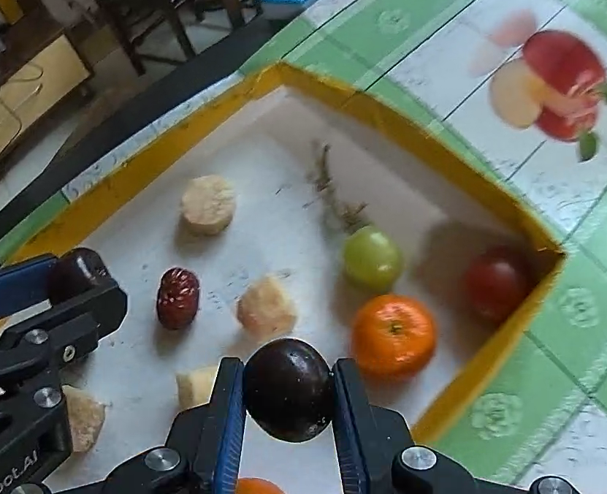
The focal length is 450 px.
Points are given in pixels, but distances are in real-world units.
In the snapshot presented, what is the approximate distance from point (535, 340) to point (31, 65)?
1.633m

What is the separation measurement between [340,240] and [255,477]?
0.118 metres

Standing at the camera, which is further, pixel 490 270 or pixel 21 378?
pixel 490 270

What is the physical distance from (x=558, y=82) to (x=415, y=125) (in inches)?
4.72

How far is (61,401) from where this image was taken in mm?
92

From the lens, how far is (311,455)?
0.580 feet

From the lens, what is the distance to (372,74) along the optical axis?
255mm

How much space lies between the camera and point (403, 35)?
0.258 m

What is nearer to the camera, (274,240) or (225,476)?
(225,476)

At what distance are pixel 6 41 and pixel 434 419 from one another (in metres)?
1.892

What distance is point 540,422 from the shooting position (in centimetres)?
16.8

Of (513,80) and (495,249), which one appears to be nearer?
(495,249)

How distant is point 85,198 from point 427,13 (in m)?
0.236

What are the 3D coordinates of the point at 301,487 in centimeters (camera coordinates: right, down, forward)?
(0.0, 10.1, 17.1)

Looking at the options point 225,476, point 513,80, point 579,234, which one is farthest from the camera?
point 513,80

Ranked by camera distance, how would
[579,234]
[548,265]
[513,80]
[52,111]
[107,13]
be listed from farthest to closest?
1. [52,111]
2. [107,13]
3. [513,80]
4. [579,234]
5. [548,265]

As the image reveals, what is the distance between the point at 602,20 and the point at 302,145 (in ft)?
0.744

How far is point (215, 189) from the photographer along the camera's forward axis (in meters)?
0.227

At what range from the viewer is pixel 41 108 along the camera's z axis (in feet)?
4.488

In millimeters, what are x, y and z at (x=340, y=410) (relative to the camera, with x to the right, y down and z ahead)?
(9, 38, 100)

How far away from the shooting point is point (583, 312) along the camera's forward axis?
0.615 ft

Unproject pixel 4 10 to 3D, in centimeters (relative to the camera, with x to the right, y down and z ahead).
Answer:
(-116.2, -95.1, 131.0)

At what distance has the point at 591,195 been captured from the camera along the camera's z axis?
0.214 meters
